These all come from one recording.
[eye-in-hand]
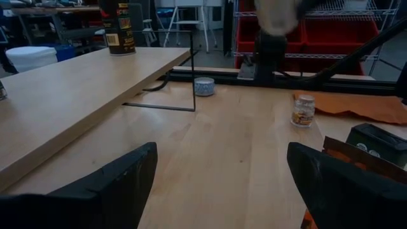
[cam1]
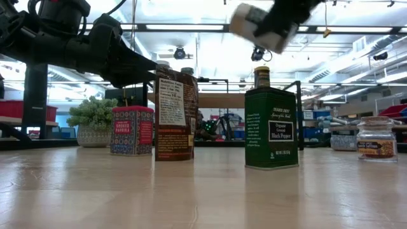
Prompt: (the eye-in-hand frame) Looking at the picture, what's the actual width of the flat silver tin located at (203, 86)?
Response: That'd be about 6 cm.

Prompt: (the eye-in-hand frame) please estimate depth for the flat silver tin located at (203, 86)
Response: Somewhere near 58 cm.

